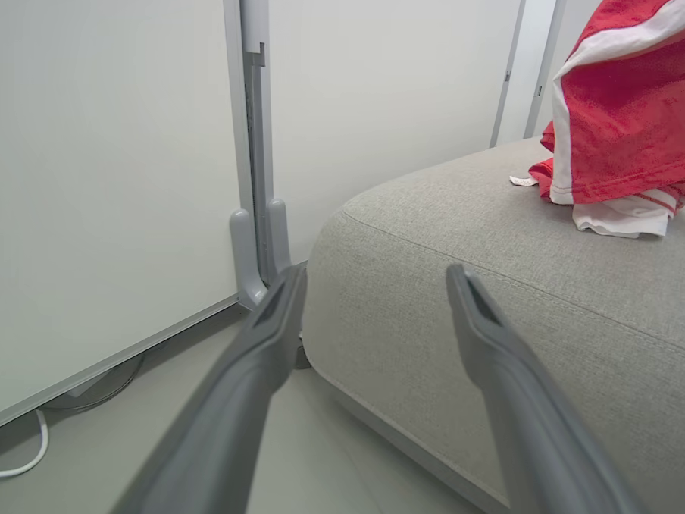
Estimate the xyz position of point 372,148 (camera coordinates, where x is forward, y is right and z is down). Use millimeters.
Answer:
(868, 73, -258)

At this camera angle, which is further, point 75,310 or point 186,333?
point 186,333

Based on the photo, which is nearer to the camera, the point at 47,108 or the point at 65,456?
the point at 47,108

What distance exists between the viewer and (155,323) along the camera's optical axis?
61.1 centimetres

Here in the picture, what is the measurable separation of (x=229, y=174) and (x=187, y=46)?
18.8cm

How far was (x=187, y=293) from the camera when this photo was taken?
638mm

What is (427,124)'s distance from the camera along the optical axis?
1.007 m

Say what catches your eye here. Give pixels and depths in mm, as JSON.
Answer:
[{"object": "seat", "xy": [585, 329], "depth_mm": 258}]

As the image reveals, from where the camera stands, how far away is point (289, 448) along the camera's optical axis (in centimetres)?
52.9

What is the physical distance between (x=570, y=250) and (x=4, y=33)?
1.877 feet

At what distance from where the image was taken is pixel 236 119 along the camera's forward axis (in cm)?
59.2

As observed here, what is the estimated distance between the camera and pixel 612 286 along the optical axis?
0.265m

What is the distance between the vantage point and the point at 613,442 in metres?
0.247

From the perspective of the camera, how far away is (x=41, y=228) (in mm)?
454

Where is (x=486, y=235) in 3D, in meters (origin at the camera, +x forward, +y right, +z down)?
(0.337, 0.137, -0.020)

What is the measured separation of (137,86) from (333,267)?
1.095 ft

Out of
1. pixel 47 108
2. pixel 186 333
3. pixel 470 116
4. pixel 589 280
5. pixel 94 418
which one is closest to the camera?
pixel 589 280

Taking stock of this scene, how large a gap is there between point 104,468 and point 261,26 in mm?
651
